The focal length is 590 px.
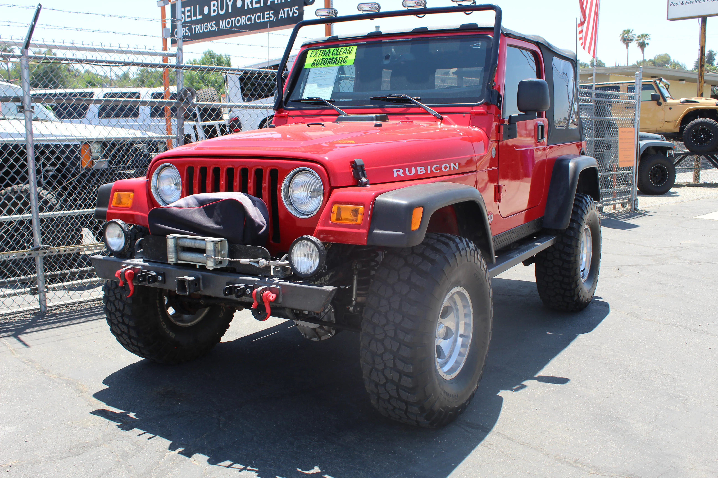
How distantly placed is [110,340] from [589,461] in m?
3.51

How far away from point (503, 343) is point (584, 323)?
3.15ft

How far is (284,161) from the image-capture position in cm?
292

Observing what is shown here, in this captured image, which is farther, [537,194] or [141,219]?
[537,194]

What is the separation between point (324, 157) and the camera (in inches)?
110

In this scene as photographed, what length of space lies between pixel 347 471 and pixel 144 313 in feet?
5.48

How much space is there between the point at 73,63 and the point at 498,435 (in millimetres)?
4605

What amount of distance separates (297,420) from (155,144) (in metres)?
4.27

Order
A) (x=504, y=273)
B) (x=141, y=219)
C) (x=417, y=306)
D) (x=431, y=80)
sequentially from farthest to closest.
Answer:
(x=504, y=273) > (x=431, y=80) > (x=141, y=219) > (x=417, y=306)

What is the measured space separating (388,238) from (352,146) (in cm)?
65

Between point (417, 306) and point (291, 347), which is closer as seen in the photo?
point (417, 306)

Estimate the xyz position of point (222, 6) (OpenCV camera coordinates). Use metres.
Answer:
(-2.50, -4.26, 10.75)

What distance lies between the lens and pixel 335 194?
8.86ft

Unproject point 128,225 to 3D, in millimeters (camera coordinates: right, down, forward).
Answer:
(-1306, -76, 3318)

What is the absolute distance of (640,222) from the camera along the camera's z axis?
33.3 ft

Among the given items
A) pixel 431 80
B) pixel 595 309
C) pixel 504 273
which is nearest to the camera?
pixel 431 80

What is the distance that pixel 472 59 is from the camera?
3.93 m

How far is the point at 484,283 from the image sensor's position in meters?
3.25

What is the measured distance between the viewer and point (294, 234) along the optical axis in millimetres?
2967

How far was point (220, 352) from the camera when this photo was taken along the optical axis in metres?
4.23

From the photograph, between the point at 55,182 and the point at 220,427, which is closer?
the point at 220,427

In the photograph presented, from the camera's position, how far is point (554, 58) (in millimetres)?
5062

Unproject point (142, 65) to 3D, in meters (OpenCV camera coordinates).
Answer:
(-2.01, -1.61, 5.43)
